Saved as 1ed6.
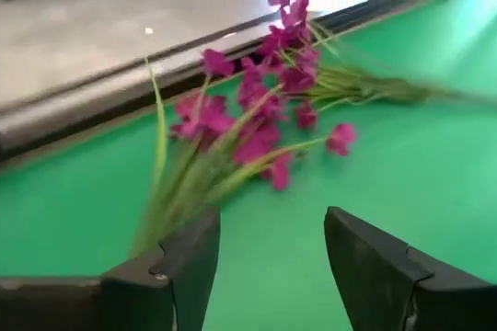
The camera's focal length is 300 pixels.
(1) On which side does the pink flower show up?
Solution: right
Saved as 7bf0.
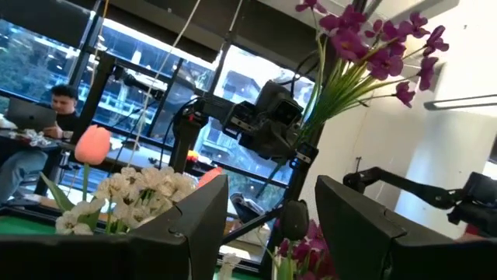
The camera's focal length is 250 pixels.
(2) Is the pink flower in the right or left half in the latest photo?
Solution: left
